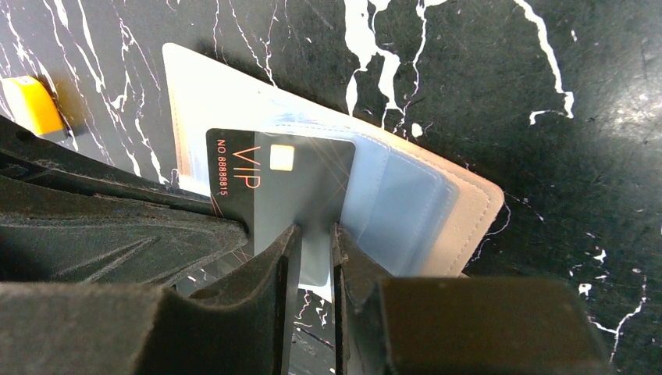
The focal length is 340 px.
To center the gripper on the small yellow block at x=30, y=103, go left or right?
Left.
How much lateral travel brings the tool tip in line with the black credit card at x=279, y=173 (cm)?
1.3 cm left.
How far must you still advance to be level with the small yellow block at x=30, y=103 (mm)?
155 mm.
